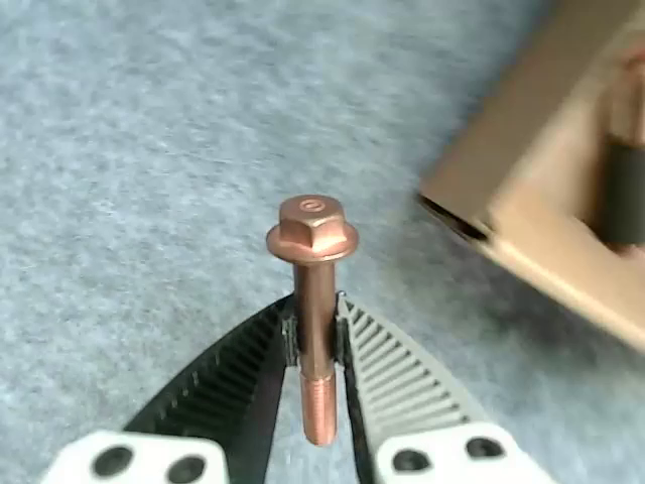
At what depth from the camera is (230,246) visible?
0.15 metres

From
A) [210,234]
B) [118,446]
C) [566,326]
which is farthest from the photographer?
[566,326]

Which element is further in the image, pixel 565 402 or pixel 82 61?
pixel 565 402

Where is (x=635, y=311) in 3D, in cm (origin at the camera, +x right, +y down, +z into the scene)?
(8.8, 1.9, 12.8)

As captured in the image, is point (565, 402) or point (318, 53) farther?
point (565, 402)

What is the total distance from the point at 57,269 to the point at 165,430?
0.312 ft

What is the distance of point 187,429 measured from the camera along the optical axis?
0.08m

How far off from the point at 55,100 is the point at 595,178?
0.18 m

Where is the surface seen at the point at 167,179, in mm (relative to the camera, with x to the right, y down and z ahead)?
(-49, -20, 146)

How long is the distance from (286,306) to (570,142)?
0.368ft

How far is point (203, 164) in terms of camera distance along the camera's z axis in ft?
0.48

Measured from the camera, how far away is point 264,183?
15.0cm

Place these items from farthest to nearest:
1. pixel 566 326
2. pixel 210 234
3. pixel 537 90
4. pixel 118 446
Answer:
pixel 566 326, pixel 210 234, pixel 537 90, pixel 118 446

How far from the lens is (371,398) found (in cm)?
8.8

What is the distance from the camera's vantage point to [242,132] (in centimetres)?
14.4

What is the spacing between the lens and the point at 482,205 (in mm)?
112

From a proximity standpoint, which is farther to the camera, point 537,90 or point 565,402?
point 565,402

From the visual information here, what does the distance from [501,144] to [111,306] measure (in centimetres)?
13.5

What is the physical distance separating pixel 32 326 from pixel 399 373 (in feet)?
0.43

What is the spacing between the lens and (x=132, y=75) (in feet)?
0.45

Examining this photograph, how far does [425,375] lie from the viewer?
94mm

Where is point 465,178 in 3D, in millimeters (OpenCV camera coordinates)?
(41, -18, 130)
